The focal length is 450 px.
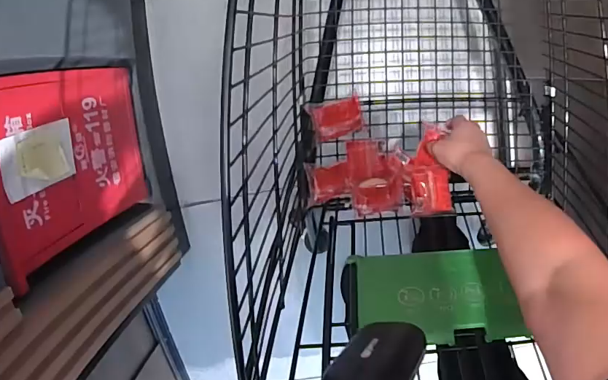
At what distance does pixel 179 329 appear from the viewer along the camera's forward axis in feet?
4.19

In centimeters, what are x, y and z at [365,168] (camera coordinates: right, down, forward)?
(9.3, -3.4, 68.6)

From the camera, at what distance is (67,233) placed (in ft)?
2.48

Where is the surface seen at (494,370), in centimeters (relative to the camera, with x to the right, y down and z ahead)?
(20.4, 19.4, 42.7)

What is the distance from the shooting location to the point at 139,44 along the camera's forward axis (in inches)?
41.13

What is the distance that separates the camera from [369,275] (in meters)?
0.56

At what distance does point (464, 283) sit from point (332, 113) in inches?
12.70

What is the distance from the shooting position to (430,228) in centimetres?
105.8

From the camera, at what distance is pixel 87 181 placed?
846mm

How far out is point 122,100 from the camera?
3.220 feet

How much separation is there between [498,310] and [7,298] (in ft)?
2.16

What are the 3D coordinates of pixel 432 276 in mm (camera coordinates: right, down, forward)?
(162, 109, 544)

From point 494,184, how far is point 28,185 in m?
0.71

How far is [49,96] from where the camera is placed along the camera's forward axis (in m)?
0.72

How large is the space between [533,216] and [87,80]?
2.817ft

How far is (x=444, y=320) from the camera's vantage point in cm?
48.5
